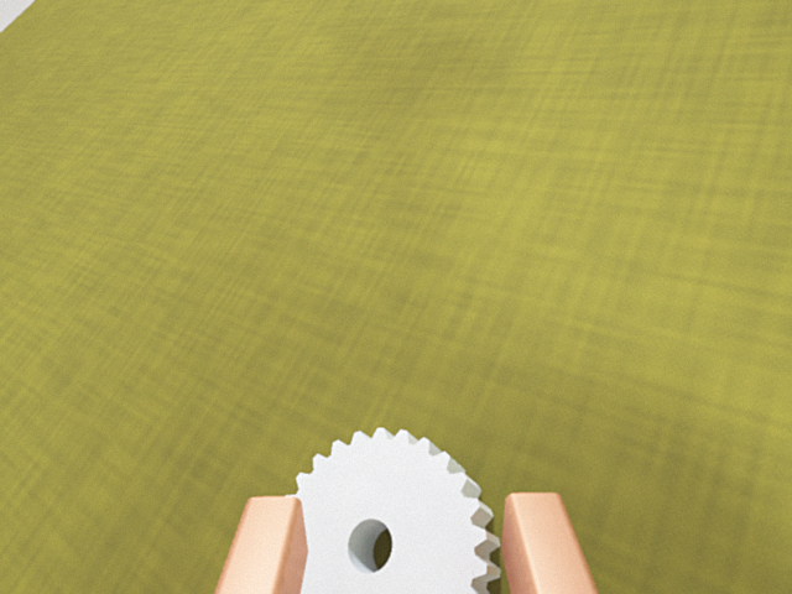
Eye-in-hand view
The fingertips would draw even with the gear after a forward move of 0.007 metres.
To bring the tool in line with the point at 531,116, nudge it right.
In the left-right direction, the gear is displaced from the claw by 0.002 metres right.
The arm brings its fingertips to the point at 595,474 by translating the gripper 0.049 metres right, 0.000 metres up and 0.014 metres forward.
Before approaching the point at 736,430, the arm must first move 0.080 metres right and 0.015 metres up.
Aligning the fingers with the point at 531,116, as seen in the wrist camera, takes a vertical move of 0.078 metres up.
